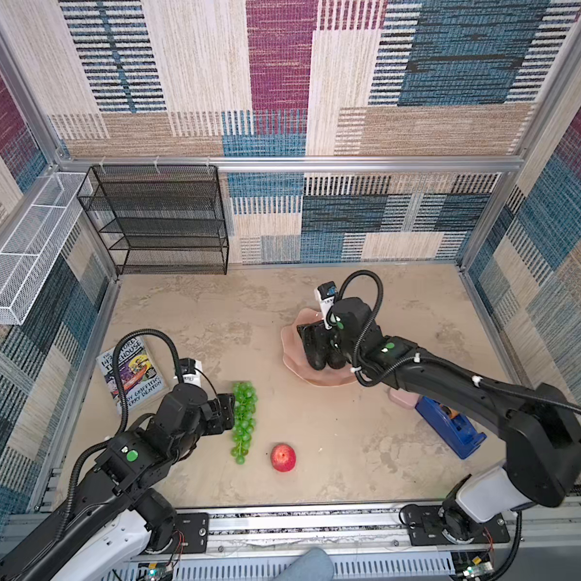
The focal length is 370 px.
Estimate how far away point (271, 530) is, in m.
0.77
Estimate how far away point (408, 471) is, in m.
0.82
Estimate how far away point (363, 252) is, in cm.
125.2
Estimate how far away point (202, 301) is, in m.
1.15
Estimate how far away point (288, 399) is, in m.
0.93
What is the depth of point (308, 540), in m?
0.74
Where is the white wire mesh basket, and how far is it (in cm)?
(6, 292), 71.8 cm
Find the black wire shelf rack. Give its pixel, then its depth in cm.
(153, 220), 112.9 cm
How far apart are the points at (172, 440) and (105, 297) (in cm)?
82.1
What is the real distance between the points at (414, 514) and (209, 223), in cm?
92.9
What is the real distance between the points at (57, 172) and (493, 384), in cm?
104.8
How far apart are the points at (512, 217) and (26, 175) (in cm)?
125.5
